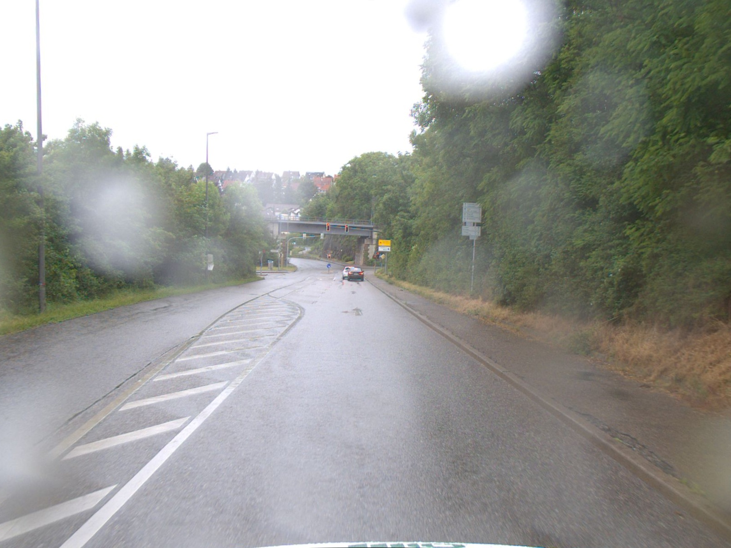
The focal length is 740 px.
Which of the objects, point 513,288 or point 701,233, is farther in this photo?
point 513,288

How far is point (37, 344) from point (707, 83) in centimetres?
1267

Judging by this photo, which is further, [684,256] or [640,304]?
[640,304]

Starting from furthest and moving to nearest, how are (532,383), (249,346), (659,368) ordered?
(249,346), (659,368), (532,383)

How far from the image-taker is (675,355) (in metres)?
11.0

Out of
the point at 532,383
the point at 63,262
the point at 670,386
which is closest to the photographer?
the point at 532,383

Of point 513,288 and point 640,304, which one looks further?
point 513,288

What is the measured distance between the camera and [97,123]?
31.3m

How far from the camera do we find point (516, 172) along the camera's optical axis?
2438 cm

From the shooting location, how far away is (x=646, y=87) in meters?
12.1

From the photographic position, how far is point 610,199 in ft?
45.7

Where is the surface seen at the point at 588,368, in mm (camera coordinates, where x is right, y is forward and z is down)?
(3507, 11576, 1421)

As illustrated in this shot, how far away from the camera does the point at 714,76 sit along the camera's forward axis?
977 centimetres

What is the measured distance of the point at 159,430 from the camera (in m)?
6.98

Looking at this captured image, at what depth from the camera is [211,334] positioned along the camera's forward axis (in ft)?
55.1

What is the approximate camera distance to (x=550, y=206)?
59.9 feet

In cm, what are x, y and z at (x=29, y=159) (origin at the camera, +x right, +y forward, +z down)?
(-1077, 2362, -350)

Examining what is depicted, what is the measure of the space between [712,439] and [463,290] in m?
28.5

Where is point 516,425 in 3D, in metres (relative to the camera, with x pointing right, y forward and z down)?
(1.52, 7.40, 1.45)

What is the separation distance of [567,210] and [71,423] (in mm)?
12439

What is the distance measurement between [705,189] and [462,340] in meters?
5.78

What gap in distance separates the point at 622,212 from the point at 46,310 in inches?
631

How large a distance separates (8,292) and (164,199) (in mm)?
21163
